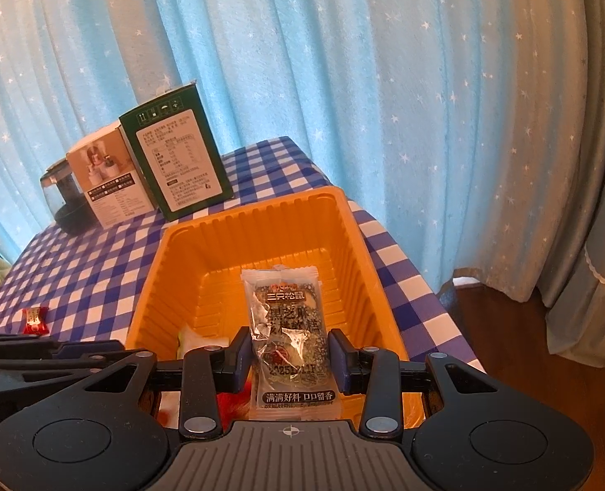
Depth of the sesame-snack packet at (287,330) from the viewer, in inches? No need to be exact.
It's 5 in away.
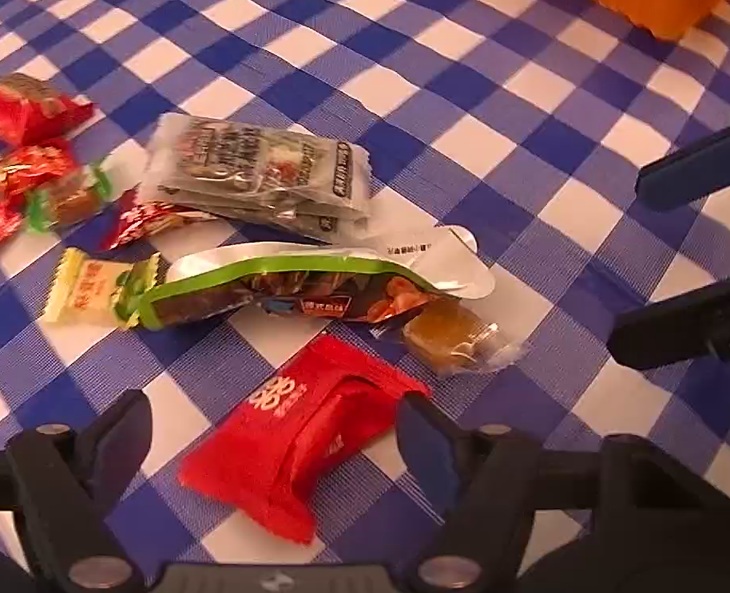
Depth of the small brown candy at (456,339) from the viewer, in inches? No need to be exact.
It's 7 in away.
